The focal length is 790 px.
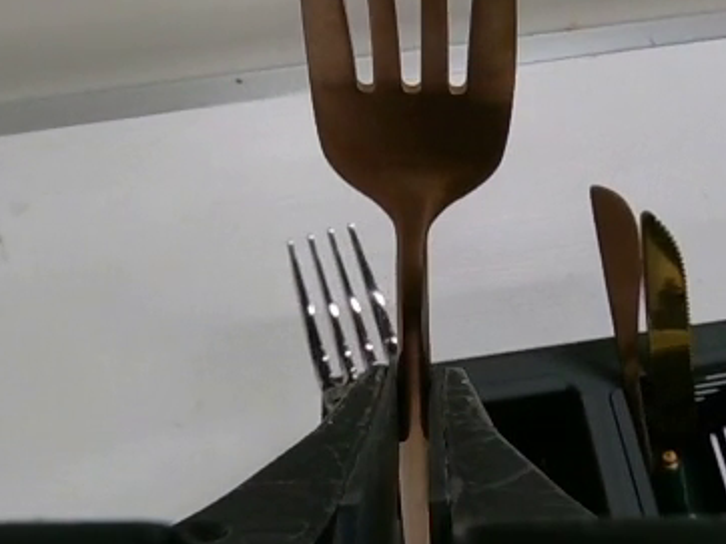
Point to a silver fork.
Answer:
(337, 308)

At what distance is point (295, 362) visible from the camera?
399mm

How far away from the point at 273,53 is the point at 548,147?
0.575 feet

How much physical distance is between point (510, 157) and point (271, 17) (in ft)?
0.522

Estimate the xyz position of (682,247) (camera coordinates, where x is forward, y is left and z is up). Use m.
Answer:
(0.438, -0.185, 0.014)

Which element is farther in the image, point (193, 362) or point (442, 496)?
point (193, 362)

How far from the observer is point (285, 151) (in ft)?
1.477

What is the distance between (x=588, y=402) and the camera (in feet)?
0.854

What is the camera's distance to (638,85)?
1.591 feet

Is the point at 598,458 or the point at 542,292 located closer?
the point at 598,458

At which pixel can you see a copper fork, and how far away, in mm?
[410, 147], 126 mm

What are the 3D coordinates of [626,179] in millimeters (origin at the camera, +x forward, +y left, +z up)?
(455, -157, 55)

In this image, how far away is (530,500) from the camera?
0.266 ft

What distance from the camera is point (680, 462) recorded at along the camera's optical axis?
285mm

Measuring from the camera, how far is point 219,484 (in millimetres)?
372

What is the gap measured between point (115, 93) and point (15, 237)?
0.105 m

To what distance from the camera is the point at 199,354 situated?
0.398 metres

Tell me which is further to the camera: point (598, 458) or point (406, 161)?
point (598, 458)
